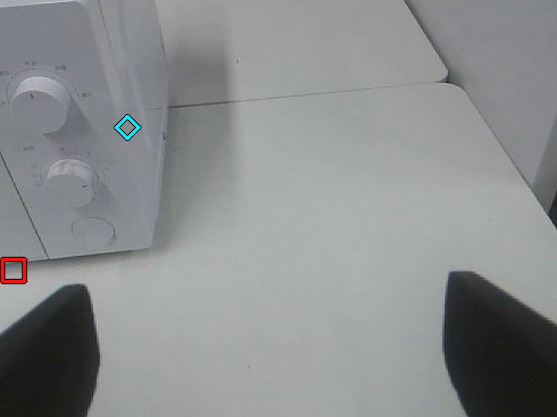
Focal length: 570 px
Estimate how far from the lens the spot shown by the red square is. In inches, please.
19.5
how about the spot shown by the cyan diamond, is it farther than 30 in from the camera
No.
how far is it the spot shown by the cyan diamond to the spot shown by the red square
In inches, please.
6.7
